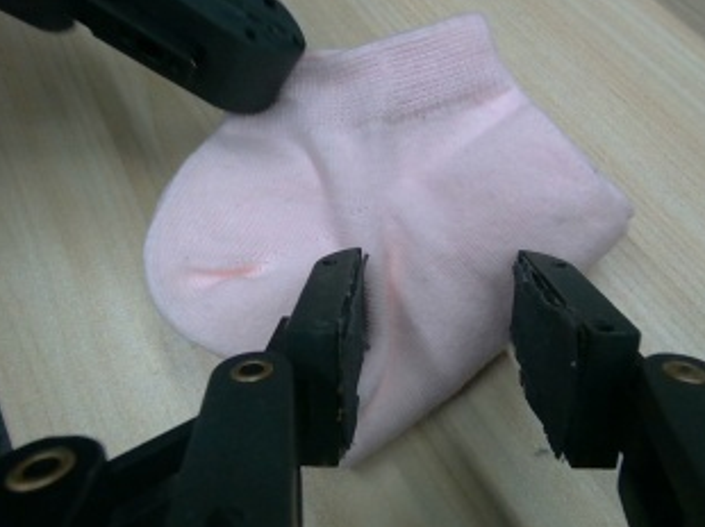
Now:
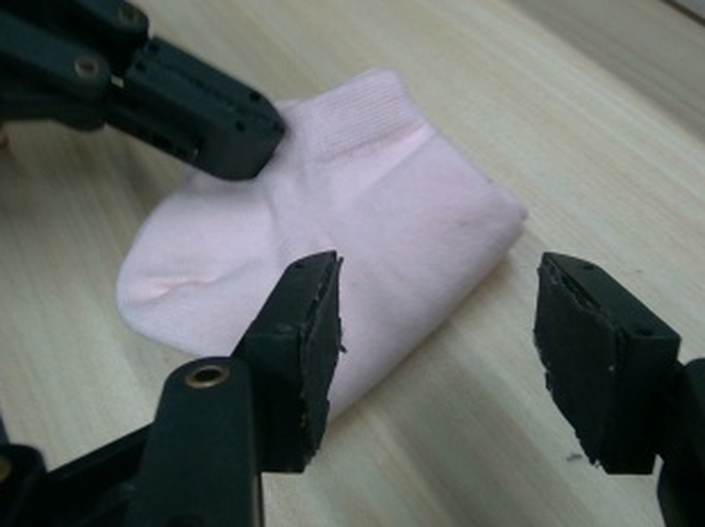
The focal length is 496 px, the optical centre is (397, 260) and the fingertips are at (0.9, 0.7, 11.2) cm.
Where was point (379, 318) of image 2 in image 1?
[456, 320]
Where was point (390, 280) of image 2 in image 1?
[468, 278]
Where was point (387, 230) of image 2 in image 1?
[468, 219]
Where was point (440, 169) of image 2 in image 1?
[537, 150]
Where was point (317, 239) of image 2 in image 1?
[383, 222]
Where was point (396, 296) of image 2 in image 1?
[475, 297]
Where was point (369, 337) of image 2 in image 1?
[445, 341]
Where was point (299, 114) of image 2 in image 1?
[363, 59]
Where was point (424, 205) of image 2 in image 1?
[519, 193]
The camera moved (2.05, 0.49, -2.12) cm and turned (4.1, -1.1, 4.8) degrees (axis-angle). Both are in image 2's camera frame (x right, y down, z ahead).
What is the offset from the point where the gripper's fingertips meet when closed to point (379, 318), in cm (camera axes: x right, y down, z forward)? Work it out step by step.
Match in image 1: (456, 320)
Lens distortion: small
Corrected for the turn = (456, 320) rotated by (-4.1, 1.1, -4.8) degrees = (473, 351)
Parallax in x = 473 - 379 = 94 px
Pixels from centre = 473 - 397 = 76 px
Depth = (focal length * move right - pixels from centre * move ahead) / parallax = (496 * 2.05 - 76 * (-2.12)) / 94 = (1016.8 - (-161.12)) / 94 = 1177.92 / 94 = 12.5 cm
Right of the camera = (x - centre x) * depth / focal length = (379 - 397) * 12.5 / 496 = -0.5 cm
Down from the camera = (y - centre y) * depth / focal length = (318 - 260) * 12.5 / 496 = 1.5 cm
From the fingertips = (right, down, depth) - fingertips = (-0.5, 1.5, 12.5) - (0.9, 0.7, 11.2) = (-1.4, 0.8, 1.3) cm
If I closed now, would that point be between the fingertips? maybe
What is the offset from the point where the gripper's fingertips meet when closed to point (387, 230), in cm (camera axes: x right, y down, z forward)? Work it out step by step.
Match in image 1: (468, 219)
Lens distortion: small
Corrected for the turn = (468, 219) rotated by (-4.1, 1.1, -4.8) degrees = (475, 248)
Parallax in x = 475 - 387 = 88 px
Pixels from centre = 475 - 397 = 78 px
Depth = (focal length * move right - pixels from centre * move ahead) / parallax = (496 * 2.05 - 78 * (-2.12)) / 88 = (1016.8 - (-165.36)) / 88 = 1182.16 / 88 = 13.4 cm
Right of the camera = (x - centre x) * depth / focal length = (387 - 397) * 13.4 / 496 = -0.3 cm
Down from the camera = (y - centre y) * depth / focal length = (230 - 260) * 13.4 / 496 = -0.8 cm
From the fingertips = (right, down, depth) - fingertips = (-0.3, -0.8, 13.4) - (0.9, 0.7, 11.2) = (-1.2, -1.5, 2.2) cm
If I closed now, would that point be between the fingertips? no
